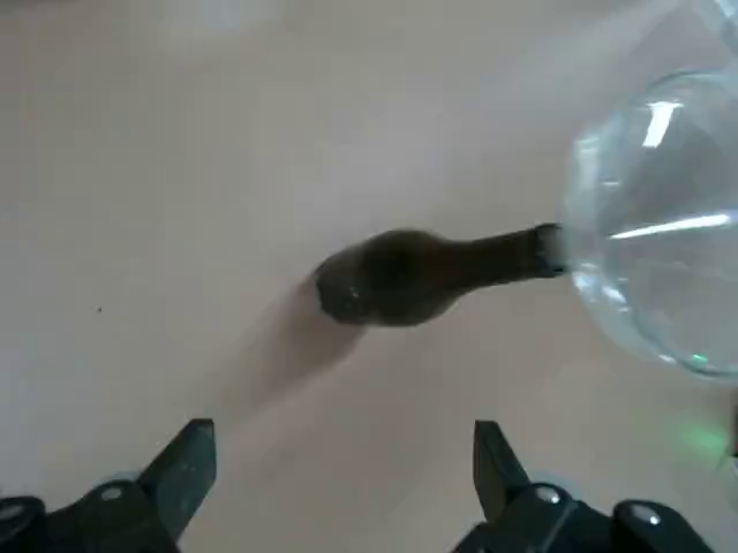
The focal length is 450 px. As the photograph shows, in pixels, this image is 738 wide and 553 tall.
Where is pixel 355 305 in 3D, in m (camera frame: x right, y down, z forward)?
(-0.014, 0.020, 0.400)

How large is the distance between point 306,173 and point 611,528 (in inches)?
17.70

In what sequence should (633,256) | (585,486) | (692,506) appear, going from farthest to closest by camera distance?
1. (692,506)
2. (585,486)
3. (633,256)

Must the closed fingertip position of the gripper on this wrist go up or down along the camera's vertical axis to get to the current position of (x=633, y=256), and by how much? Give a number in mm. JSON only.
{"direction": "up", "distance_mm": 62}

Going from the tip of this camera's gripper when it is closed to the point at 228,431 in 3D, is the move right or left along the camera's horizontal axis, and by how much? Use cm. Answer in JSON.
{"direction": "left", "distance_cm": 13.1}

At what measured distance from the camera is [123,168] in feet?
1.372

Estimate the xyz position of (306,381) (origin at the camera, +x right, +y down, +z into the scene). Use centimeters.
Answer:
(-6.8, 10.4, 47.0)

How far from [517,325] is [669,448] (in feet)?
1.148

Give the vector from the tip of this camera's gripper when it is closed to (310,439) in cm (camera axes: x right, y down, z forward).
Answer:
(-5.5, 11.3, 31.0)

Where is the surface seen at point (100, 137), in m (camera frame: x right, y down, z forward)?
(-0.251, -0.135, 0.413)

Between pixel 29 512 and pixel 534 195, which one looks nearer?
pixel 29 512

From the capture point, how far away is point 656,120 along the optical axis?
0.611ft

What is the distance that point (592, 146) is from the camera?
0.199m

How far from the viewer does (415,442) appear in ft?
1.685

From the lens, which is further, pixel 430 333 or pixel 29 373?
pixel 430 333

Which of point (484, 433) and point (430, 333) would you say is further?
point (430, 333)

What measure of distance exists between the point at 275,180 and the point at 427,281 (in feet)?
0.767

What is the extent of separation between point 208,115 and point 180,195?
0.291 feet

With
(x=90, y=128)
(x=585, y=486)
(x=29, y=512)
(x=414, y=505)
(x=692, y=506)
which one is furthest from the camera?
(x=692, y=506)

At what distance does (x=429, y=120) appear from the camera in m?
0.560

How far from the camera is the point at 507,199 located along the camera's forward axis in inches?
23.59

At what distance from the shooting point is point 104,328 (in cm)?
40.1

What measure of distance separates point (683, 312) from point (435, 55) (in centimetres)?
49.9

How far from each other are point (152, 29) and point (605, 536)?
1.747ft

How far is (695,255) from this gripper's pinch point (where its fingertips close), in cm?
15.8

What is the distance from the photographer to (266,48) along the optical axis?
19.06 inches

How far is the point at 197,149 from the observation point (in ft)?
1.465
